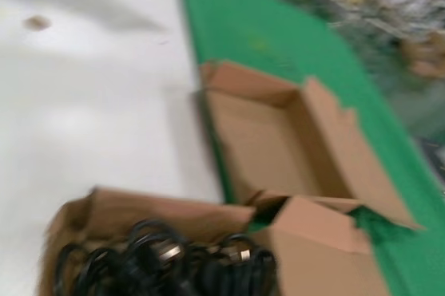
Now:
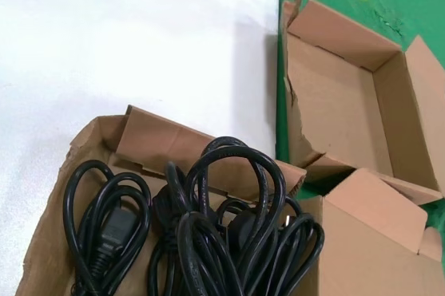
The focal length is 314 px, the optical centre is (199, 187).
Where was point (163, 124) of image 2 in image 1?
[127, 196]
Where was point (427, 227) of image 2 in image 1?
[357, 230]
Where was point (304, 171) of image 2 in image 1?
[251, 209]
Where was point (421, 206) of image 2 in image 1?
[348, 214]
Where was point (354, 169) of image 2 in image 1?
[289, 197]
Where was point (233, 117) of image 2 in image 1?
[180, 172]
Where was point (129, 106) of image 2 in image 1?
[95, 186]
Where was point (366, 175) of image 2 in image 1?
[299, 200]
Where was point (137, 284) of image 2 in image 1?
out of view
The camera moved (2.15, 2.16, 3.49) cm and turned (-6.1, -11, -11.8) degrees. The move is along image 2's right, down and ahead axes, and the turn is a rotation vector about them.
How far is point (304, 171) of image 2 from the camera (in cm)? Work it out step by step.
Match in image 1: (251, 209)
Lens distortion: small
With the camera's turn undone = (251, 209) rotated by (6.1, 11, 11.8) degrees = (313, 193)
Parallax in y = 193 - 171 = 22 px
Pixels from centre = 193 - 187 = 6 px
Depth = (focal length * move down - pixels from centre * move ahead) / parallax = (314 * 2.16 - 6 * 3.49) / 22 = (678.24 - 20.94) / 22 = 657.3 / 22 = 29.9 cm
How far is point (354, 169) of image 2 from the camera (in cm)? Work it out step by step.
Match in image 1: (289, 197)
Lens distortion: small
With the camera's turn undone = (289, 197) rotated by (6.1, 11, 11.8) degrees = (358, 189)
Parallax in y = 189 - 169 = 20 px
Pixels from centre = 189 - 187 = 2 px
Depth = (focal length * move down - pixels from centre * move ahead) / parallax = (314 * 2.16 - 2 * 3.49) / 20 = (678.24 - 6.98) / 20 = 671.26 / 20 = 33.6 cm
